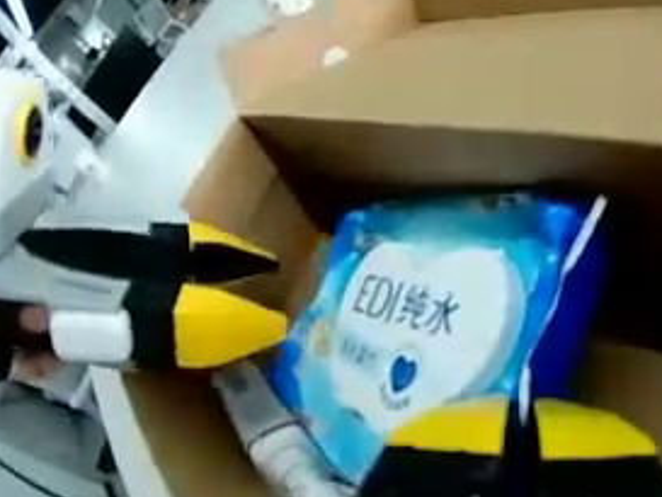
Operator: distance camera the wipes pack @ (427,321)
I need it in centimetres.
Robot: 16.0
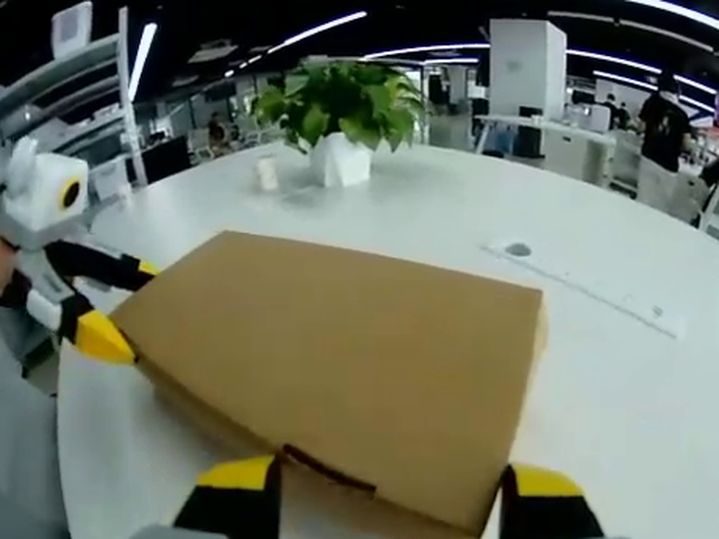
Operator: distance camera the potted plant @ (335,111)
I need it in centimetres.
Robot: 61.2
